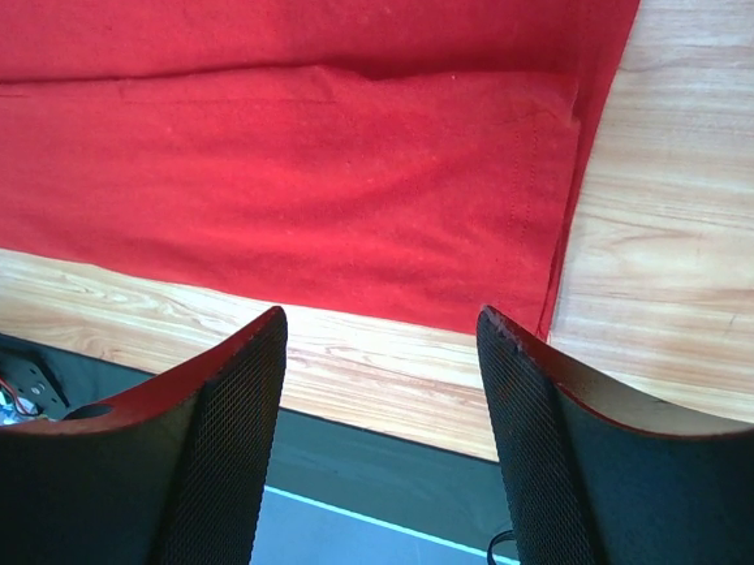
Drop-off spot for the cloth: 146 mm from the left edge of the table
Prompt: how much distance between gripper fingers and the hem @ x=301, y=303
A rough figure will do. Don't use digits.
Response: Thirteen centimetres.

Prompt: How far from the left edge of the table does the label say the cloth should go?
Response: The label says it should go 146 mm from the left edge of the table.

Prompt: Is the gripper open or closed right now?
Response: The gripper is open, with a clear gap between its two fingers.

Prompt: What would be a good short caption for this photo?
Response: Red cloth between gripper fingers

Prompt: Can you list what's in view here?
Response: There is a folded red cloth, a light wooden surface, two dark gripper fingers, a dark green strip, a blue-grey area and a bit of dark hardware with wires at the left edge.

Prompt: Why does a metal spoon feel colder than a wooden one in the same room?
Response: Metal conducts heat away from your hand faster than wood does, so it feels colder even at the same temperature.

